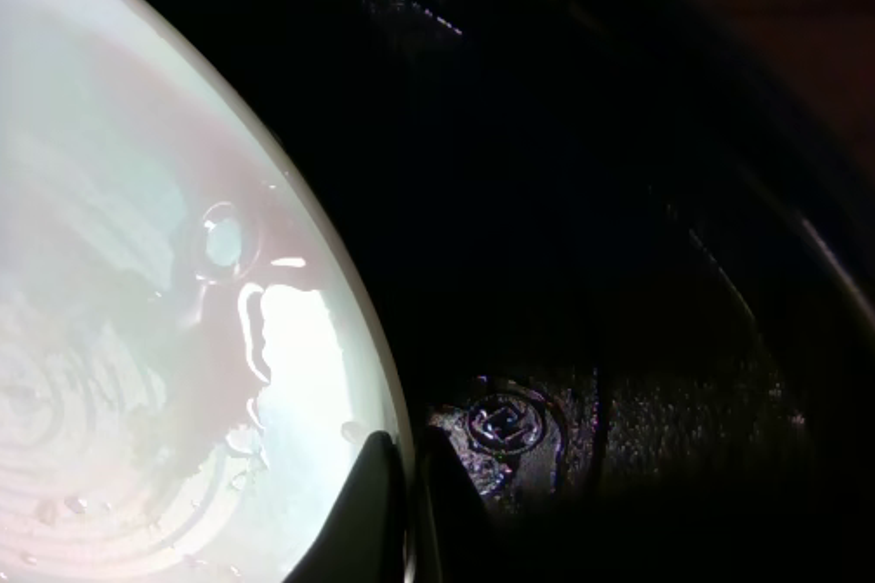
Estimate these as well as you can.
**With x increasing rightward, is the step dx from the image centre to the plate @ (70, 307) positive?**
No.

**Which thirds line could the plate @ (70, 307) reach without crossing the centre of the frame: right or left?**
Left.

